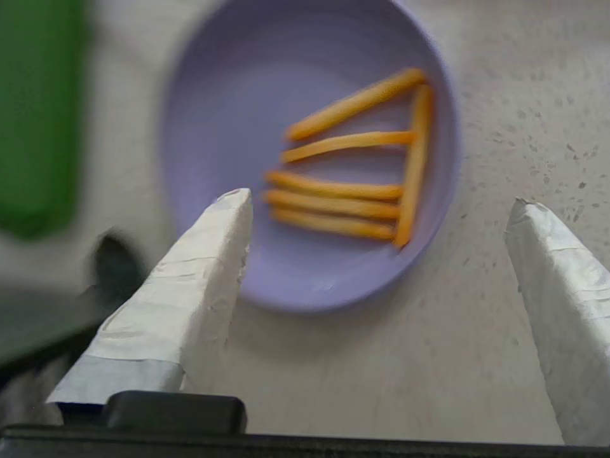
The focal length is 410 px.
When the point at (501, 380) and the point at (42, 257) are compared by distance to the camera, the closer is the point at (501, 380).
The distance between the camera and the point at (399, 83) comes out to 23.6 cm.
From where the picture was taken, the point at (46, 107) is about 34.1 cm away.
As far as I can tell, the point at (382, 350) is 27.1 cm from the camera.
In camera coordinates, the point at (434, 349) has a depth of 25.7 cm.
